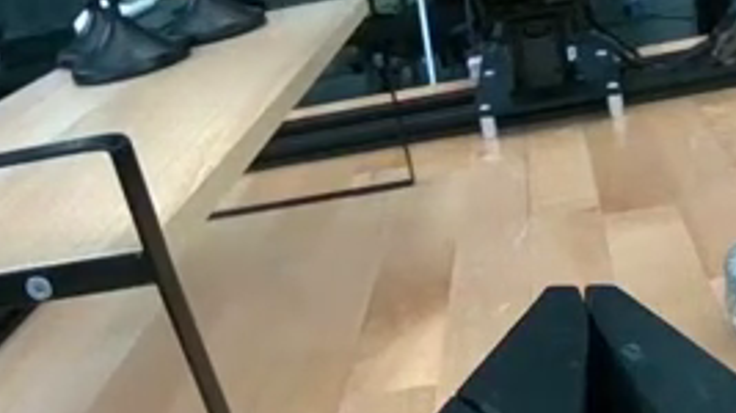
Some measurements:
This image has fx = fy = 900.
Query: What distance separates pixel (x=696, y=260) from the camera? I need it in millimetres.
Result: 473 millimetres.
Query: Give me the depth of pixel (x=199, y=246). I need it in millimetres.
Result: Depth: 674 millimetres.
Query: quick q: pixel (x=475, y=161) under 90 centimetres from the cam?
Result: Yes
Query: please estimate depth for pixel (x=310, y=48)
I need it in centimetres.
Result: Its depth is about 49.0 centimetres.
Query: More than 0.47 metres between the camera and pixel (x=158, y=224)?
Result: No
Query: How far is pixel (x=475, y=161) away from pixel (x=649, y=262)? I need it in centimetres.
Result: ~23.5 centimetres
